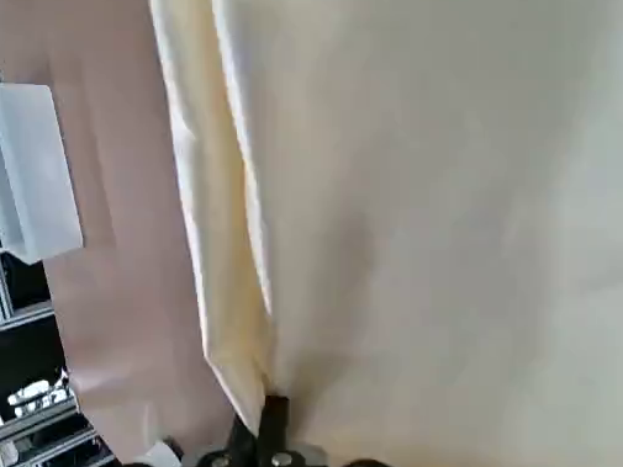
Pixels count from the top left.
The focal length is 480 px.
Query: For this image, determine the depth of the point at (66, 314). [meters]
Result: 1.127 metres
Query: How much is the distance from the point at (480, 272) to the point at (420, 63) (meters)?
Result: 0.075 metres
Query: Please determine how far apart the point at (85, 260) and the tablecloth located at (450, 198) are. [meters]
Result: 0.892 metres
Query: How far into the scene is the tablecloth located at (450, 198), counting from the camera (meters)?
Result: 0.166 metres
